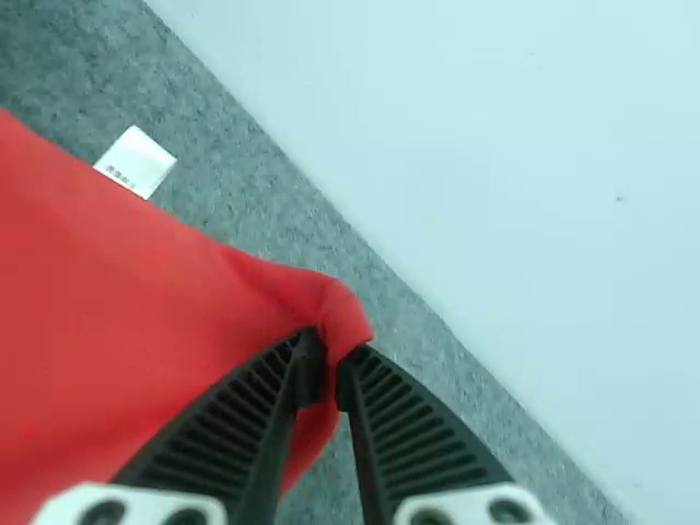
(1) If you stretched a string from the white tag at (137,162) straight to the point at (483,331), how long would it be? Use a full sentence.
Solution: Measured point to point, the white tag at (137,162) and the point at (483,331) are 0.232 meters apart.
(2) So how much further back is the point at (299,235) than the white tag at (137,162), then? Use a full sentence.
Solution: The difference in camera distance, the point at (299,235) minus the white tag at (137,162), is 0.047 meters.
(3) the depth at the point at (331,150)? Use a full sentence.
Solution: The point at (331,150) sits 0.280 meters from the camera.
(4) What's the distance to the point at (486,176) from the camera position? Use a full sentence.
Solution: The point at (486,176) is at a depth of 0.272 meters.
